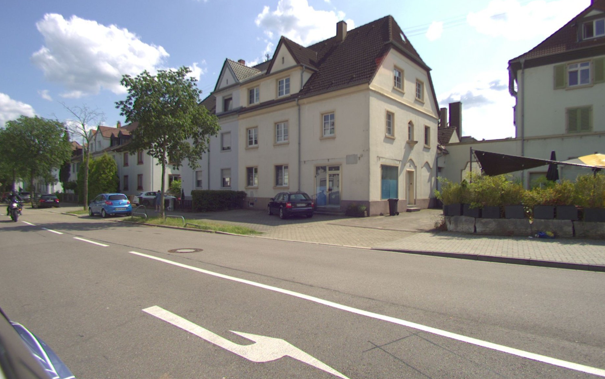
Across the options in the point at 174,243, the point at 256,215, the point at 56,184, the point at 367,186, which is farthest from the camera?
the point at 56,184

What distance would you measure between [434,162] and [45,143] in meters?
42.8

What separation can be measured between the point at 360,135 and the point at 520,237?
1002 centimetres

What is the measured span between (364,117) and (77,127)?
19.9 meters

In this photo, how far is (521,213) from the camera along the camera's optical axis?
10544mm

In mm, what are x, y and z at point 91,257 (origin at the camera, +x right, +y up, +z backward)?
(-4876, -1527, -7531)

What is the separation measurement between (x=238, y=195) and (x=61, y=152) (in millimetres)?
32936

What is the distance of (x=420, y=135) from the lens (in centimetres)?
2313

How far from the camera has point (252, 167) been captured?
977 inches

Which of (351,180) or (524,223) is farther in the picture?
(351,180)

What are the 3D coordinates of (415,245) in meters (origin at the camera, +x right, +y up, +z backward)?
(3.19, -1.53, -9.28)

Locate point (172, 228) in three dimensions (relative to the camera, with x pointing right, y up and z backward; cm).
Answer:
(-582, -170, -1456)

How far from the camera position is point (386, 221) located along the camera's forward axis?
1613cm

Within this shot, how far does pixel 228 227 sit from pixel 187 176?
1927 cm

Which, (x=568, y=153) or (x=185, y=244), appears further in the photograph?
(x=568, y=153)

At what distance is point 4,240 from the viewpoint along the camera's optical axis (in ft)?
34.9

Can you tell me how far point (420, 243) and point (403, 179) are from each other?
1208 centimetres

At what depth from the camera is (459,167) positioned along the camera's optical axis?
26280mm

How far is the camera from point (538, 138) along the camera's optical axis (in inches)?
905

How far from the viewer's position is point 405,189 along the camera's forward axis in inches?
847

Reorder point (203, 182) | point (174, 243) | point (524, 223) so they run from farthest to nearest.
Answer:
point (203, 182) → point (524, 223) → point (174, 243)

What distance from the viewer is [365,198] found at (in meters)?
18.2

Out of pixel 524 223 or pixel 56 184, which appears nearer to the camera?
pixel 524 223
